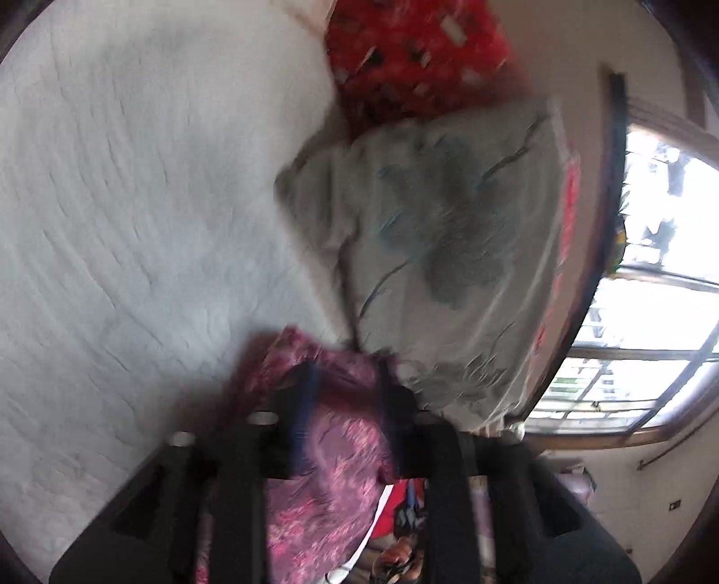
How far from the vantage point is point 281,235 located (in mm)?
180

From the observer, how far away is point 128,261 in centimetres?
8.9

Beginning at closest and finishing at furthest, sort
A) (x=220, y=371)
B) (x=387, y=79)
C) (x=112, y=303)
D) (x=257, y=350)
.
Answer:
(x=112, y=303), (x=220, y=371), (x=257, y=350), (x=387, y=79)

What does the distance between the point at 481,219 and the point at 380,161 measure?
98 mm

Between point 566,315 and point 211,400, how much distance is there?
0.894 metres

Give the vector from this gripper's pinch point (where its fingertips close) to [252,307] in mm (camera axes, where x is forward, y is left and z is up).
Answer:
(30, 57, 27)

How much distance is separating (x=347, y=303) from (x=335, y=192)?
0.319ft

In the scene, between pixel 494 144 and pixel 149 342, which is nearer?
pixel 149 342

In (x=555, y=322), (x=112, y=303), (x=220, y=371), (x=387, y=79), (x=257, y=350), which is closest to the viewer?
(x=112, y=303)

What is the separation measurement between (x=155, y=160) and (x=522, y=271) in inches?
12.29

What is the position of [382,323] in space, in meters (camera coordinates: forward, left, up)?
(0.260, -0.033, -0.028)

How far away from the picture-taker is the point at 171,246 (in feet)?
0.356

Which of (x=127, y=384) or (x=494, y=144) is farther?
(x=494, y=144)

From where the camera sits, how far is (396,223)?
0.201 m

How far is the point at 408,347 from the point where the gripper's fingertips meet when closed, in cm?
18.2

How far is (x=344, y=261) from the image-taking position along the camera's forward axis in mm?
209

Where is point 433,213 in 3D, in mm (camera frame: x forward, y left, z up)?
(203, -67, 63)

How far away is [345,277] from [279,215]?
0.238 ft

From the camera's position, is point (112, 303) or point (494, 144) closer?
point (112, 303)

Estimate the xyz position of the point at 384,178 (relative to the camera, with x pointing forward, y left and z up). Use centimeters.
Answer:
(18.4, -2.6, 8.2)

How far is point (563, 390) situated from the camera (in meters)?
1.024

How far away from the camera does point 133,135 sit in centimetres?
7.8

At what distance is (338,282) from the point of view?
0.736 ft

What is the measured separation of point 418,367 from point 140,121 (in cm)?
35.5

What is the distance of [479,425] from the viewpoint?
48.3 cm

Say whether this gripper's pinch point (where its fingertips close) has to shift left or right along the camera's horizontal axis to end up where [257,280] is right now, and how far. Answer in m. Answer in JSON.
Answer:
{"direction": "left", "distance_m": 0.055}

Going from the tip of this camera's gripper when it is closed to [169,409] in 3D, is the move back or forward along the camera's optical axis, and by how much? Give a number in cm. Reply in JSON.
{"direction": "back", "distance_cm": 2.3}
